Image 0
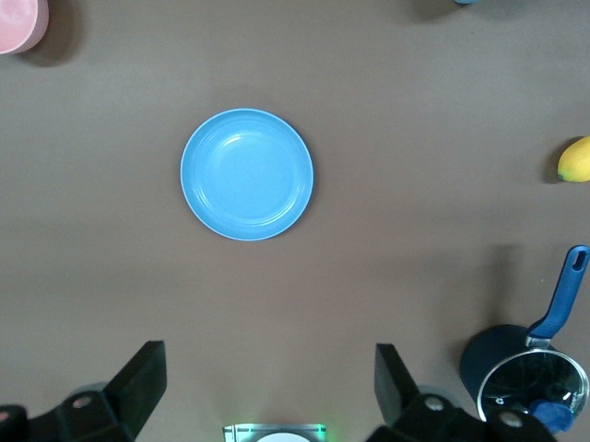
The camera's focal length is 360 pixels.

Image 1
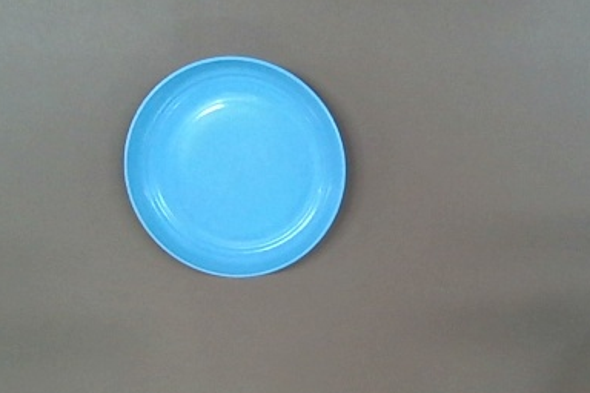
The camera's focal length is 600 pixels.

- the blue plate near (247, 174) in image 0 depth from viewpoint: 0.55 m
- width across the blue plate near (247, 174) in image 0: 0.20 m
